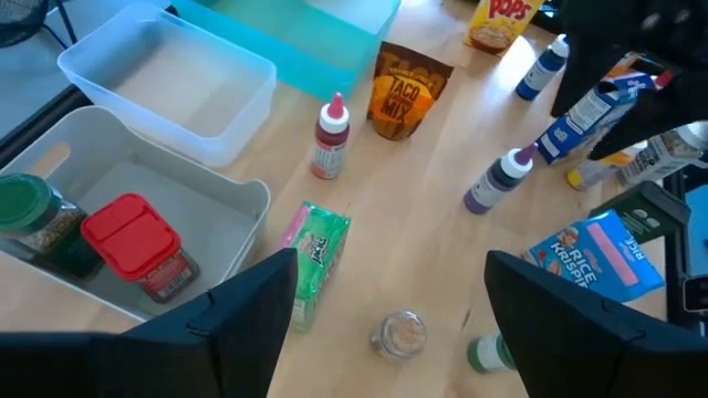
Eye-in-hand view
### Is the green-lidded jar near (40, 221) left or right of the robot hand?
left

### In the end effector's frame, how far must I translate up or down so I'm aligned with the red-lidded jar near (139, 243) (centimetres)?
6.5 cm down

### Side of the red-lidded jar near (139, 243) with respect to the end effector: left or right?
left

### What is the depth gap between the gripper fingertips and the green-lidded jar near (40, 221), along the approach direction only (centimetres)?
12.4 cm

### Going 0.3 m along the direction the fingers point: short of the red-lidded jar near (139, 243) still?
no

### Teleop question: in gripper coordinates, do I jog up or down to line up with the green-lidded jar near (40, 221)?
down

